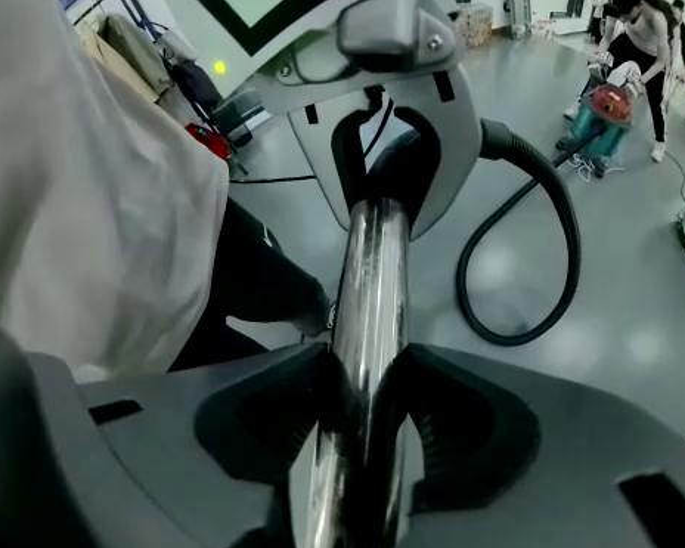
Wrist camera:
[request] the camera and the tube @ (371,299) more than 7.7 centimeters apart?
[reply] yep
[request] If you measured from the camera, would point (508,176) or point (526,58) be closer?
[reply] point (508,176)
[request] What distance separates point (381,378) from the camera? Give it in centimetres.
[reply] 8.9 centimeters
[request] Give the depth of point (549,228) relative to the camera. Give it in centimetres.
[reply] 77.3 centimeters
